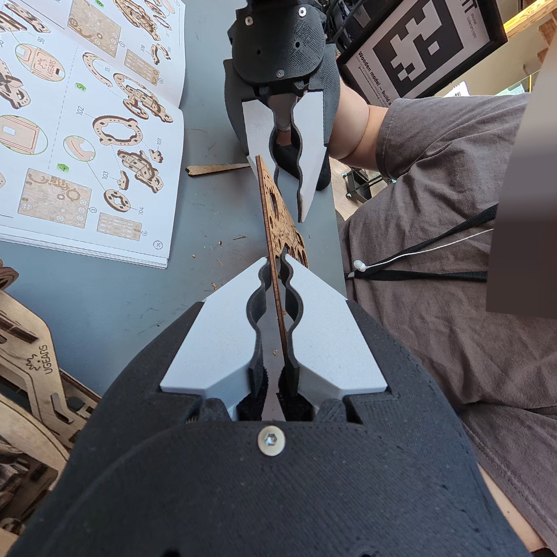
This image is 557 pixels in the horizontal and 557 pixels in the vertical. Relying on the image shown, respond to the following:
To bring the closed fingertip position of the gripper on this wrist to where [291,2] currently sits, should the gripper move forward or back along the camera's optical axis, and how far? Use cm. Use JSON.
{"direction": "forward", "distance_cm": 2.0}

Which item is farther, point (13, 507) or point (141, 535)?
point (13, 507)

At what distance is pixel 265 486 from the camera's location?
4.4 centimetres

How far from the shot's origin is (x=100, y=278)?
0.476 feet

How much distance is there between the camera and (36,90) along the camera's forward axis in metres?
0.132

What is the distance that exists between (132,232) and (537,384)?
1.253 feet

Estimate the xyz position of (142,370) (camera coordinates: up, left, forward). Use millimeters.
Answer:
(-27, 40, 69)

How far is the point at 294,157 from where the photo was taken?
31.3 cm

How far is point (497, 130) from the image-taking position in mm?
295

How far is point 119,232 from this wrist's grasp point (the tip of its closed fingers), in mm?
106

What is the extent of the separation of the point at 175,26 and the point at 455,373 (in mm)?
477

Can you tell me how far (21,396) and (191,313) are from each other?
84 millimetres

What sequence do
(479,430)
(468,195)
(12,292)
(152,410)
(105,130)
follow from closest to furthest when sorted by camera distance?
(152,410)
(12,292)
(105,130)
(479,430)
(468,195)

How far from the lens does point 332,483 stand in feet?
0.145

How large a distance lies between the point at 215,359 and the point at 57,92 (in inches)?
7.37

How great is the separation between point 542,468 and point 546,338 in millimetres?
116

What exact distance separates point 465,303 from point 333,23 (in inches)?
114.97

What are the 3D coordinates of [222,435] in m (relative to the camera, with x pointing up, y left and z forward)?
(-0.034, 0.012, 0.051)

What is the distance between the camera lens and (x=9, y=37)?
127 millimetres

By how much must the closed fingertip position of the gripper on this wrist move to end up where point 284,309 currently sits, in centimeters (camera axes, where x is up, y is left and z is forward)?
(-4.7, -0.7, 9.3)

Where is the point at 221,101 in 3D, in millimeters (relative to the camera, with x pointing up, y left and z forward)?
(198, 63, 261)

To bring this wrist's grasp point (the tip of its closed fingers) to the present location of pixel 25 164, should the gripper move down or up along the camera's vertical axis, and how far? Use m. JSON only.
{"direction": "up", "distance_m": 0.047}

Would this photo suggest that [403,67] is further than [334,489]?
Yes

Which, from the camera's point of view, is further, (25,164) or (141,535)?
(25,164)

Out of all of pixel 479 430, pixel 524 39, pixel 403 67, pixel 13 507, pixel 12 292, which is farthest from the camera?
pixel 524 39

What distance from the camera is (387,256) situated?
35.0 centimetres

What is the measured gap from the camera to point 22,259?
0.403 ft
